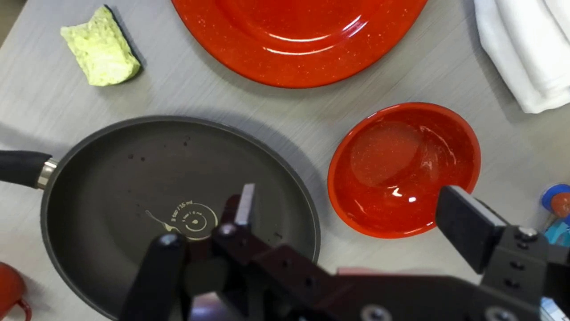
The estimated depth of the black frying pan from the camera is 40.2 centimeters.
The span of the yellow sponge from edge to edge is 5.3 centimeters.
The yellow sponge has a depth from the camera of 32.4 centimeters.
